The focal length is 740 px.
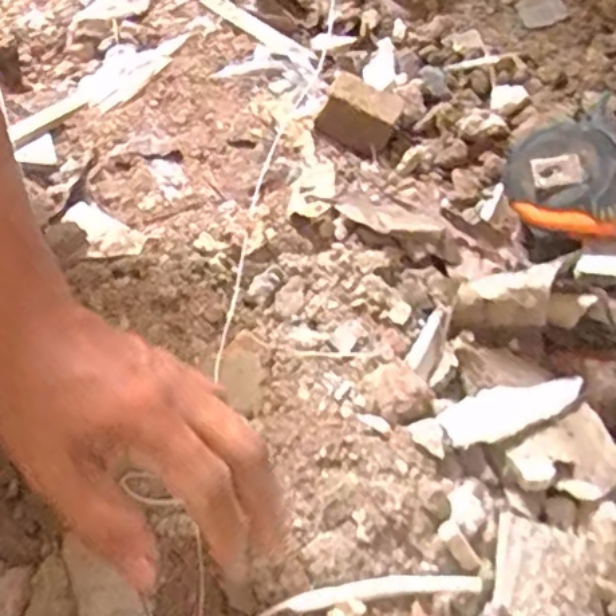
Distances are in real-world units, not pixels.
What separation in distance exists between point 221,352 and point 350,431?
8.8cm

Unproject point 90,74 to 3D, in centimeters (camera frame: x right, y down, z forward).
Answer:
(-18.3, -19.7, 59.4)

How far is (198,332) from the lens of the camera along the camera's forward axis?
1.488 feet

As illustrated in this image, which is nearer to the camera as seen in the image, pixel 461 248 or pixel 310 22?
pixel 461 248

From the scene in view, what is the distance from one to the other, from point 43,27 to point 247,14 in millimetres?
184

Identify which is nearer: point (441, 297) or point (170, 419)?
point (170, 419)

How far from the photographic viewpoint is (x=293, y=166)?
1.728ft

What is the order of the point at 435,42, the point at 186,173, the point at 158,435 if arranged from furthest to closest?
the point at 435,42
the point at 186,173
the point at 158,435

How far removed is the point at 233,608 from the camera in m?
0.371

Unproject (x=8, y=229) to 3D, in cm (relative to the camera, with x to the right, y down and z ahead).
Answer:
(-12.7, -3.2, 30.2)

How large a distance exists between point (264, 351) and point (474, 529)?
0.476 feet

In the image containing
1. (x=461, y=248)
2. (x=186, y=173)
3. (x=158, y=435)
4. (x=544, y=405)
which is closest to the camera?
(x=158, y=435)

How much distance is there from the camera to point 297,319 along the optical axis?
0.466 m

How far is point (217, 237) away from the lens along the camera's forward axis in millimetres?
489

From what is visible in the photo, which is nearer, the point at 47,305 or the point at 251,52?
the point at 47,305

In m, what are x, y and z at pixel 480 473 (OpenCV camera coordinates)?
(0.086, 0.082, 0.410)

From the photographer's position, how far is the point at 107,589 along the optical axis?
370mm

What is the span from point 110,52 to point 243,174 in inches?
7.23

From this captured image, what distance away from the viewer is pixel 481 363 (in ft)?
1.445

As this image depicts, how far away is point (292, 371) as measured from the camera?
44.0 cm

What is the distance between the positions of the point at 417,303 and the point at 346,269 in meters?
0.047

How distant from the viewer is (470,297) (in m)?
0.440

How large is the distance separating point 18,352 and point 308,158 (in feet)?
0.934
